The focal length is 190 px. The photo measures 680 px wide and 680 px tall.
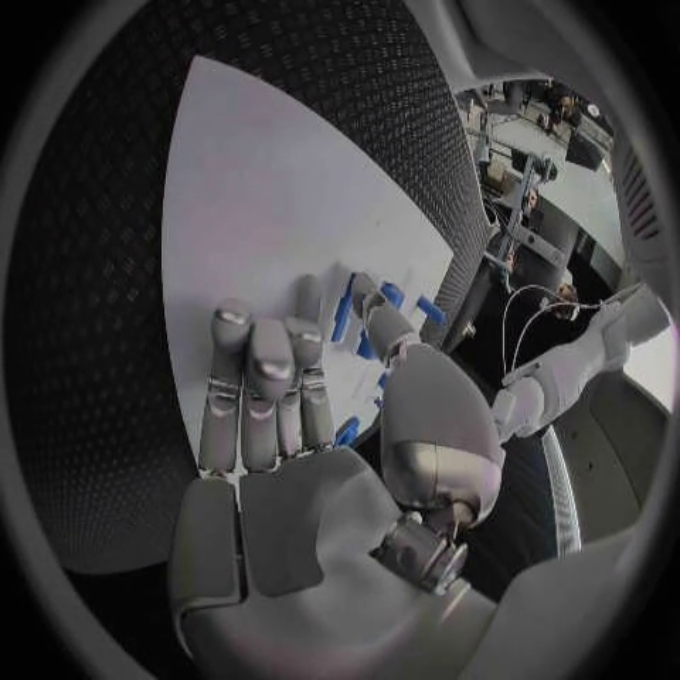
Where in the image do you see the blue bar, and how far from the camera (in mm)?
(340, 312), 153 mm

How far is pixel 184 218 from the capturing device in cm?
6.2

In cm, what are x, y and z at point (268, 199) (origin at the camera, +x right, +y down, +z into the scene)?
(-3.5, -5.7, 8.4)

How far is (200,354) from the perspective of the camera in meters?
0.097

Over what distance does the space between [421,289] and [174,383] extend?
0.290m

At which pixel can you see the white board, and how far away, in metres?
(241, 197), 0.075 metres

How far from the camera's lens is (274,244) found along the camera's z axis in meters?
0.099

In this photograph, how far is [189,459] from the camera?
127mm

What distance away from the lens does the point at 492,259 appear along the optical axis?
2.834ft

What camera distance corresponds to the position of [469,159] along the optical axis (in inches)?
7.83

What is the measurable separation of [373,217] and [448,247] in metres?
0.206

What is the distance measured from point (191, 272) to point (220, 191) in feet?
0.111

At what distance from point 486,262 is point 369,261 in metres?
1.336

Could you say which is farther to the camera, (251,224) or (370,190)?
(370,190)

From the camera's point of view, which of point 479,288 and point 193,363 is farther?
point 479,288

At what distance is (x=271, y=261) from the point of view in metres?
0.103

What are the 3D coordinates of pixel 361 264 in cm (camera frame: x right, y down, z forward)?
(2.2, -5.0, 15.4)

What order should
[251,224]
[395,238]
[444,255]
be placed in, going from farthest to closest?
[444,255] → [395,238] → [251,224]

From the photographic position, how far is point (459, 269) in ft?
1.263
